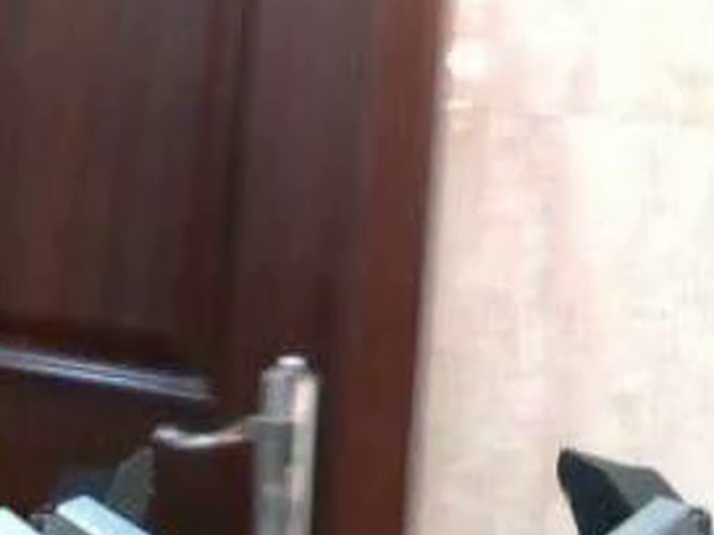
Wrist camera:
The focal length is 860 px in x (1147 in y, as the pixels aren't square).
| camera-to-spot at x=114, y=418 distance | 79.2cm |
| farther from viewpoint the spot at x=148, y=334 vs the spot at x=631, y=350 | the spot at x=148, y=334 |
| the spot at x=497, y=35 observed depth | 64.7cm |
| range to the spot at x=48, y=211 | 81.1cm |
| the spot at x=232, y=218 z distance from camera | 78.0cm |
